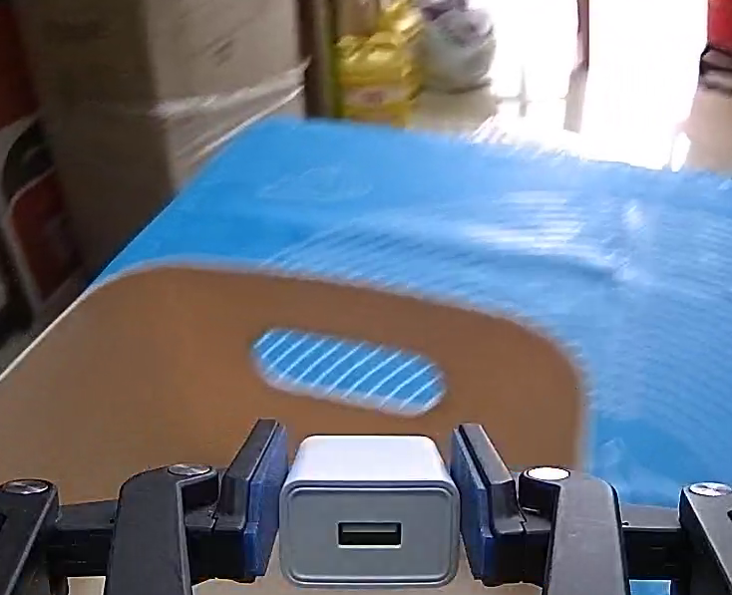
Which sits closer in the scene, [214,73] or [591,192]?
[591,192]

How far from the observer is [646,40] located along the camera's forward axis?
2060 millimetres

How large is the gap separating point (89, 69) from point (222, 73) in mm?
199

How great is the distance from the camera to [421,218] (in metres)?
0.524

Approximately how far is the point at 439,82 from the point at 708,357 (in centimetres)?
144.7

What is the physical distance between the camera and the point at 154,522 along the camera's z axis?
0.083 metres

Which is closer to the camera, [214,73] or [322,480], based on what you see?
[322,480]

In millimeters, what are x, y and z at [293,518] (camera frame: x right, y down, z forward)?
(-11, 33, 109)

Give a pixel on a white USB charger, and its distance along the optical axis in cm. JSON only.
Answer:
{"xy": [371, 514], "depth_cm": 10.8}

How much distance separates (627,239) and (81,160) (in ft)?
2.773

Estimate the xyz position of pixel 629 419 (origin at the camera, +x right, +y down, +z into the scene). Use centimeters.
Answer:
(13.5, 6.3, 36.5)

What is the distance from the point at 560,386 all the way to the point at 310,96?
3.921 feet

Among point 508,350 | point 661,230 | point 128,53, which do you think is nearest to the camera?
point 508,350

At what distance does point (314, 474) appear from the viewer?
11.1 cm

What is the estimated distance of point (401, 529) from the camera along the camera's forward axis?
0.108 m

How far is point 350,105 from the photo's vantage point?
58.11 inches

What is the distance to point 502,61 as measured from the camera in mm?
1909

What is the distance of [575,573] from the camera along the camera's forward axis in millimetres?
73
